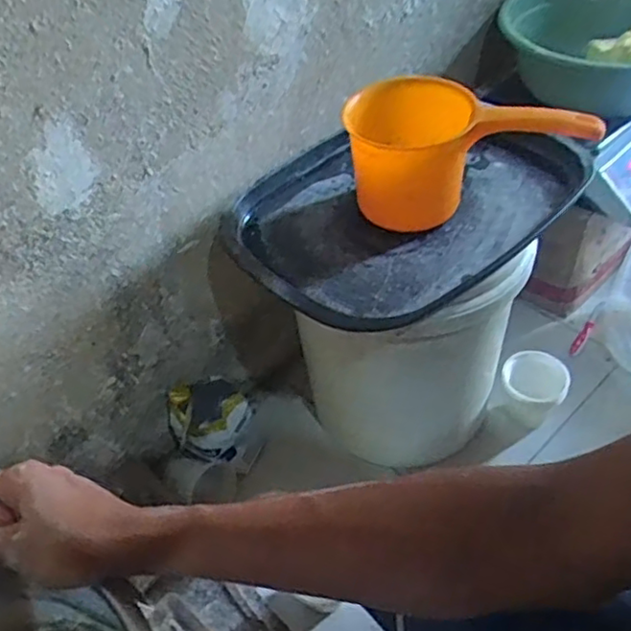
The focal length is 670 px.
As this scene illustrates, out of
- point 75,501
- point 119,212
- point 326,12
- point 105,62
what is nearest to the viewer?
point 75,501

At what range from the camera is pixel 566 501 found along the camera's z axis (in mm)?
350

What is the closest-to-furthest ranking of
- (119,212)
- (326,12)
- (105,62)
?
(105,62)
(119,212)
(326,12)

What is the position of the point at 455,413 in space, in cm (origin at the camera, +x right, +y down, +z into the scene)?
(18.8, 13.2, 90.0)

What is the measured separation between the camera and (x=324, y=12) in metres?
0.822

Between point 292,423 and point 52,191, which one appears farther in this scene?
point 292,423

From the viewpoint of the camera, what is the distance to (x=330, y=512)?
1.253 feet

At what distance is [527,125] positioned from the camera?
0.699 metres

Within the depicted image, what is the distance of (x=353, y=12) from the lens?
2.783 feet

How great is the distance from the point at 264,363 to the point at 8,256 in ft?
1.436

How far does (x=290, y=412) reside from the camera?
1.018 m

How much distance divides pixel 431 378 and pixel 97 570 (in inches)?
20.04

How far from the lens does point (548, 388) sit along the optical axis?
97.0cm

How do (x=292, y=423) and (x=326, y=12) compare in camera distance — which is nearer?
(x=326, y=12)

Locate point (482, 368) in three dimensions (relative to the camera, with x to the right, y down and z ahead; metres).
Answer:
(0.213, 0.068, 0.849)

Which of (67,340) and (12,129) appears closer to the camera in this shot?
(12,129)

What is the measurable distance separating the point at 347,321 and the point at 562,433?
0.548 metres

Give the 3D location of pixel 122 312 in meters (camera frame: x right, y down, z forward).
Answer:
(-0.229, -0.004, 0.790)

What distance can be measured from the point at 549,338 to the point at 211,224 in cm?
64.6

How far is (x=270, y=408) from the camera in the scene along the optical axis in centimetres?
99.8

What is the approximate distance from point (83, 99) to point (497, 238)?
446mm

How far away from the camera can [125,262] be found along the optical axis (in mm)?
757

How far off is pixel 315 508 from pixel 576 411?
2.522 feet
